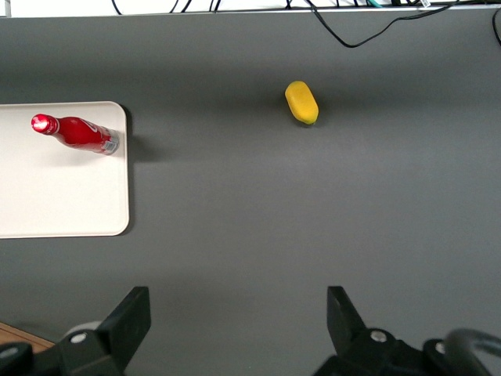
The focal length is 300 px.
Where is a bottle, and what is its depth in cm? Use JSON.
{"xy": [75, 132], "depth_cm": 47.5}
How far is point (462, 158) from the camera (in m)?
0.606
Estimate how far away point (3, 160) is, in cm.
60.5
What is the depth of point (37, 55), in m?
0.604
